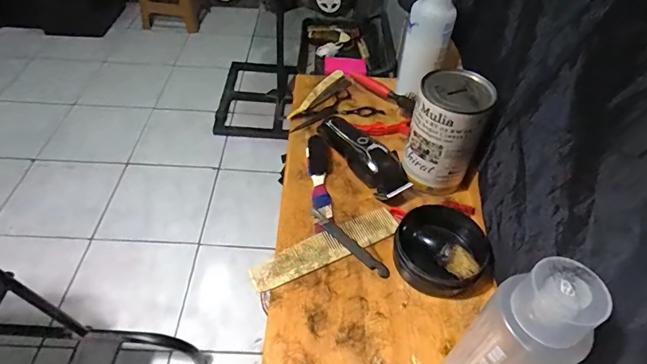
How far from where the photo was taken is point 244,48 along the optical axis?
105.57 inches

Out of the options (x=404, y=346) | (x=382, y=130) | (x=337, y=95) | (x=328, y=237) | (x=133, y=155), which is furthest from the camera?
(x=133, y=155)

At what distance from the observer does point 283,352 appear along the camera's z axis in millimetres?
398

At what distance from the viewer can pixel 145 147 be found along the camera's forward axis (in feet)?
6.278

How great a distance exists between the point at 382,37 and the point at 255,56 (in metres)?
1.377

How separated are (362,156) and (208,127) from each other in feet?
5.323

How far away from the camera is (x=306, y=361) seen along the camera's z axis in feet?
1.293

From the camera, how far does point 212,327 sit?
4.600ft

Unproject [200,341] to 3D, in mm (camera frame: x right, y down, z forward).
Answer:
(-409, 531, 1351)

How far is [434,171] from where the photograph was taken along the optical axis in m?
0.511

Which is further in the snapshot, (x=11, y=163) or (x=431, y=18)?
(x=11, y=163)

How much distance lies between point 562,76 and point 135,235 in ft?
4.954

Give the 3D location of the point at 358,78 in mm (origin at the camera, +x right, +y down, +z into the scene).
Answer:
(63, -190, 742)

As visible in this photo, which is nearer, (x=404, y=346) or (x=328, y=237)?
(x=404, y=346)

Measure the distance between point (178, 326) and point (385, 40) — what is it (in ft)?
3.982

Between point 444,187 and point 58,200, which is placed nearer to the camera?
point 444,187

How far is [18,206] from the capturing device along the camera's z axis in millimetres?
1605

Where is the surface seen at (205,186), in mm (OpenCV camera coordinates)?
(-495, 19, 1694)

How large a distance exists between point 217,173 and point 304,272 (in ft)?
4.469

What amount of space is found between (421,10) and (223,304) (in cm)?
123.2

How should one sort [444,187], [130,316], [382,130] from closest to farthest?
1. [444,187]
2. [382,130]
3. [130,316]

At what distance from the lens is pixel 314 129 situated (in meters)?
0.617

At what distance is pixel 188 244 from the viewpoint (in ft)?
5.010
